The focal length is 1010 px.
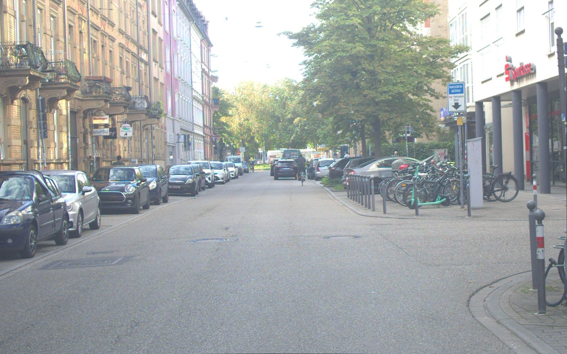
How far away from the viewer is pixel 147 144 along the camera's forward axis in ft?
208

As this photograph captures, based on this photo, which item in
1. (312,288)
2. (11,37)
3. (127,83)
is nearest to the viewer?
(312,288)

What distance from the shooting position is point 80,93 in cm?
3916

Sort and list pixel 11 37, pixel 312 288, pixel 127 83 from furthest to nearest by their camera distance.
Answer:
1. pixel 127 83
2. pixel 11 37
3. pixel 312 288

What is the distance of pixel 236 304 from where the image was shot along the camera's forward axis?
10.4 meters

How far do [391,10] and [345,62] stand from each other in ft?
14.8

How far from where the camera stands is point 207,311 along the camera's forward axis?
10.1 m

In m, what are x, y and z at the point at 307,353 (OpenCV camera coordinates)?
(0.20, 1.41, 7.98)

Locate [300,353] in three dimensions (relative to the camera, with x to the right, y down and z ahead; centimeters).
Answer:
(15, 141, 796)

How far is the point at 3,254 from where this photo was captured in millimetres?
14914

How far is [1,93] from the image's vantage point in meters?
31.4

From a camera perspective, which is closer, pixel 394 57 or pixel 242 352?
pixel 242 352

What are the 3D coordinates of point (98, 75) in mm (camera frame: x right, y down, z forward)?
(-8601, -4587, 47422)

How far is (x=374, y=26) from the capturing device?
146 feet

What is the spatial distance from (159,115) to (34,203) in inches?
1883

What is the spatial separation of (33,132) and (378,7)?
54.9 ft

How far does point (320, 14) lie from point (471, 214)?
22.9 metres

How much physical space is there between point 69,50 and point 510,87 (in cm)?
1820

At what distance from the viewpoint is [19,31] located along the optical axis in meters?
33.7

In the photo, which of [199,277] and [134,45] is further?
[134,45]

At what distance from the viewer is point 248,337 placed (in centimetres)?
873

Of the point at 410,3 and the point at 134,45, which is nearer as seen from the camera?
the point at 410,3

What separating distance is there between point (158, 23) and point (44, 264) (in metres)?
54.6
